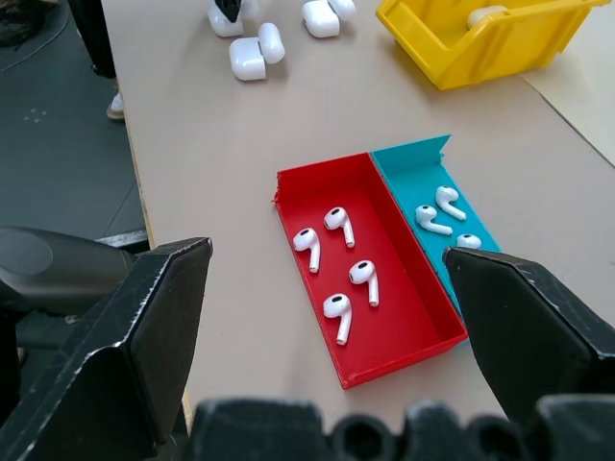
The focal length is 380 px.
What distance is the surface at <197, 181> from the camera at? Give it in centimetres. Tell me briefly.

The distance between the lens and the surface at <197, 181> is 29.1 cm.

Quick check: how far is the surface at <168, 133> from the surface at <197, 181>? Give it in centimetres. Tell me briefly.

Measured in 3D, the distance from the surface at <168, 133> to the surface at <197, 181> is 5.9 cm.

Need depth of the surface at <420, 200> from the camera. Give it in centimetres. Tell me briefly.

The surface at <420, 200> sits 29.1 cm from the camera.

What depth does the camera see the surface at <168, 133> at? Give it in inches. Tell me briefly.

Measured from the camera, the surface at <168, 133> is 12.4 in away.

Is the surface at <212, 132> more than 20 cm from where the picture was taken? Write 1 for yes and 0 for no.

1

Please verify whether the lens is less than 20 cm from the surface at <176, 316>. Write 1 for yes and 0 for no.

1

